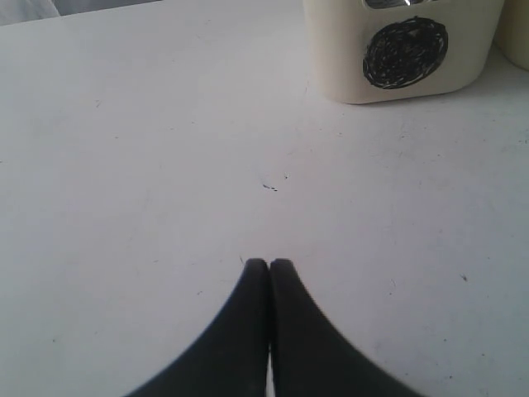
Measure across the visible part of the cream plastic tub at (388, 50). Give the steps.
Physical size ≈ 14.5 cm
Opposite edges: (312, 51), (488, 51)
Size in pixels = 488 - 312 = 176 px
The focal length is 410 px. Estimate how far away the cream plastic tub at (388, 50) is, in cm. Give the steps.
Depth = focal length · physical size / size in pixels = 410 · 14.5 / 176 = 33.8 cm
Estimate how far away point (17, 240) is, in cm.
32.0
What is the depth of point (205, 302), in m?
0.255
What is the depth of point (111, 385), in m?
0.227
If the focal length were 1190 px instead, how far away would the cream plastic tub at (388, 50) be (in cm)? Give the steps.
Depth = focal length · physical size / size in pixels = 1190 · 14.5 / 176 = 98.0 cm
